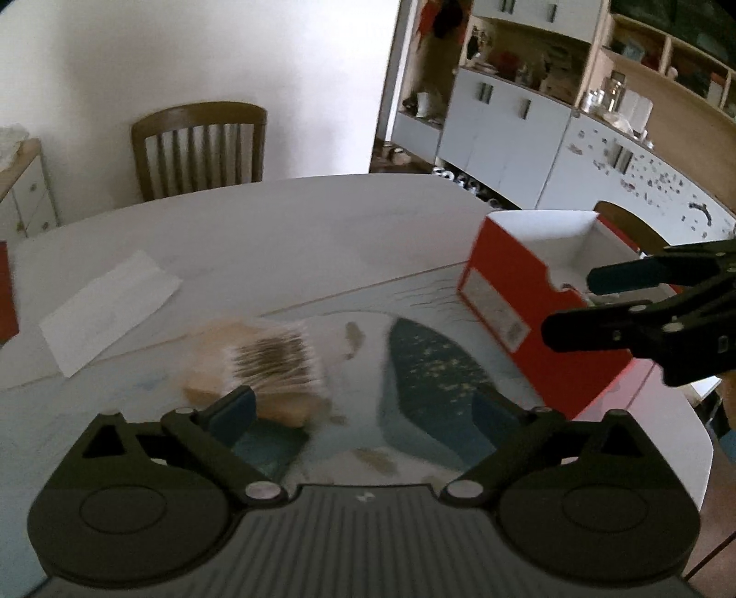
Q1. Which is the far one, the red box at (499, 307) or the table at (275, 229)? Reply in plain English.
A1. Of the red box at (499, 307) and the table at (275, 229), the one with the larger depth is the table.

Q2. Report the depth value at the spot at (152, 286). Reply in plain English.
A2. The spot at (152, 286) lies at roughly 33.6 centimetres from the camera.

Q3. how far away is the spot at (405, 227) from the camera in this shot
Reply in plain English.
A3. The z-distance from the camera to the spot at (405, 227) is 50.5 centimetres.

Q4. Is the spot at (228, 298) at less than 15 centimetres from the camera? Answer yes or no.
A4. No

